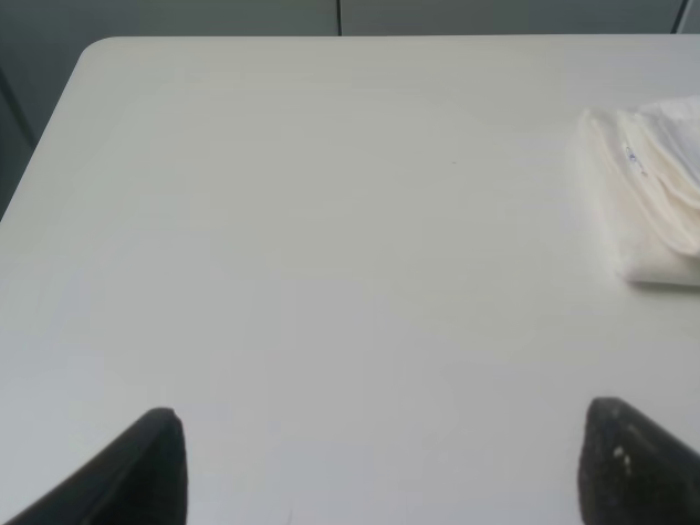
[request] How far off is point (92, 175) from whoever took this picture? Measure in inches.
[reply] 20.9 inches
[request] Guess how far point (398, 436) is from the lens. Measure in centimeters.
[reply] 38.6 centimeters
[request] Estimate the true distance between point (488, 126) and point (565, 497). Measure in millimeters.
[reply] 315 millimeters
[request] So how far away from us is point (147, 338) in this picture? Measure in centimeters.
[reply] 43.1 centimeters
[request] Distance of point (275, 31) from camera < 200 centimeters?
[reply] yes
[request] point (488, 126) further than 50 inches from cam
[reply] no
